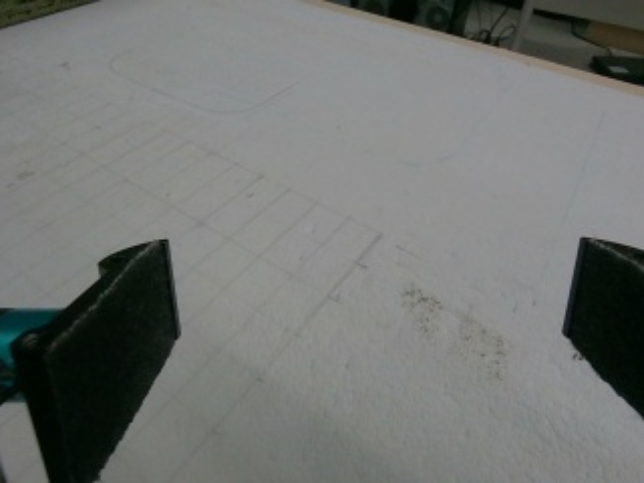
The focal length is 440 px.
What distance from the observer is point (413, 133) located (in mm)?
287

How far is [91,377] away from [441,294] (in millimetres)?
157

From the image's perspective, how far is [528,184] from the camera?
25.5 centimetres

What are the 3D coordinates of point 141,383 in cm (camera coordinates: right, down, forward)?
(-3.3, 2.6, 7.9)

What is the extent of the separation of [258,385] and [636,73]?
2.235m

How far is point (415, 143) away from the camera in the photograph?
280 millimetres

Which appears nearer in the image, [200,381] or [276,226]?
[200,381]

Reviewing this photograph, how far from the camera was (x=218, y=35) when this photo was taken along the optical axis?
0.392 meters

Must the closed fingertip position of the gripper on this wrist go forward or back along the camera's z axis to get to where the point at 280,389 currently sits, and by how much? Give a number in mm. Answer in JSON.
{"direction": "forward", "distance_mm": 49}

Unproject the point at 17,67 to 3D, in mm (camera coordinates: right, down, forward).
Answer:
(-236, -135, 336)

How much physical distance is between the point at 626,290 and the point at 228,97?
0.287 metres

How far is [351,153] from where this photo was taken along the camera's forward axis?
269 mm

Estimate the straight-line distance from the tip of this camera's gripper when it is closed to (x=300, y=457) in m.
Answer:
0.075

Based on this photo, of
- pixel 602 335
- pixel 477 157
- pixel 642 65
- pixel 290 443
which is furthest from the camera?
pixel 642 65

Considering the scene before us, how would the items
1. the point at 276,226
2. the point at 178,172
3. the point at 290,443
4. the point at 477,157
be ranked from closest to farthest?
1. the point at 290,443
2. the point at 276,226
3. the point at 178,172
4. the point at 477,157

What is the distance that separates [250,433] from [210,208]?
0.395 ft

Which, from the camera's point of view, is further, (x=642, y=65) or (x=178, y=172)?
(x=642, y=65)

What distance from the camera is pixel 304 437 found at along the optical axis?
5.87 inches

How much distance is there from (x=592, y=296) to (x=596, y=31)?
2.578m

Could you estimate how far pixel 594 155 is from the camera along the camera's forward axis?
0.278m

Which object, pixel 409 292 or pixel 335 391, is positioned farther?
pixel 409 292

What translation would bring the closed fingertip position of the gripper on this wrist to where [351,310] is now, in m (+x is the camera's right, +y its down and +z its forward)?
(0.003, 0.023, 0.075)

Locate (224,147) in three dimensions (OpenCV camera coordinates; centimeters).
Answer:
(-6.0, -5.7, 26.8)

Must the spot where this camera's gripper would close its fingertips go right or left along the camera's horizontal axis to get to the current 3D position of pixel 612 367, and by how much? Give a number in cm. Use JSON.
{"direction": "right", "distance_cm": 4.6}

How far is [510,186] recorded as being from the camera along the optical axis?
0.252m

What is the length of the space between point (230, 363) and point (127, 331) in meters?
0.098

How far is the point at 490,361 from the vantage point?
0.566 ft
